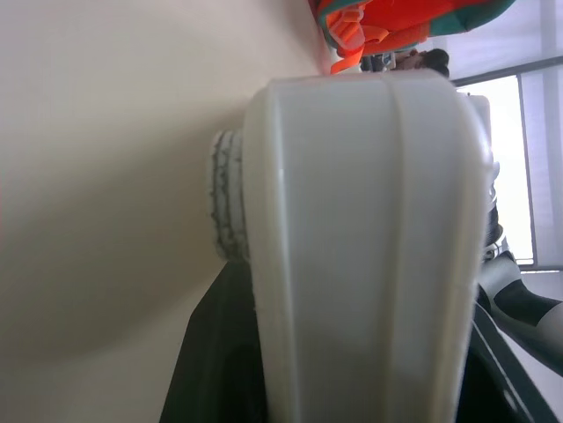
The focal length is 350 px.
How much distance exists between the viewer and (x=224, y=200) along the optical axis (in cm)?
6.2

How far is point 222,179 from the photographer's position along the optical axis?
2.45 inches

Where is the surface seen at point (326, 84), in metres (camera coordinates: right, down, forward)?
(0.008, -0.022, 0.060)

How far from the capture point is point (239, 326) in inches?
2.52

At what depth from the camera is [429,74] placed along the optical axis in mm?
63

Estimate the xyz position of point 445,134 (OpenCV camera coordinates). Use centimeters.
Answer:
(2.7, -1.3, 5.8)

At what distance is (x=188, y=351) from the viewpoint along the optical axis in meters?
0.062

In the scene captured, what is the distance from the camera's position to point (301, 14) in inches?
11.19

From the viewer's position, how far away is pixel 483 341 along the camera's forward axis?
67 millimetres

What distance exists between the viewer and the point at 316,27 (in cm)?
31.7

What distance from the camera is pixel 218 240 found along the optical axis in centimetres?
6.4
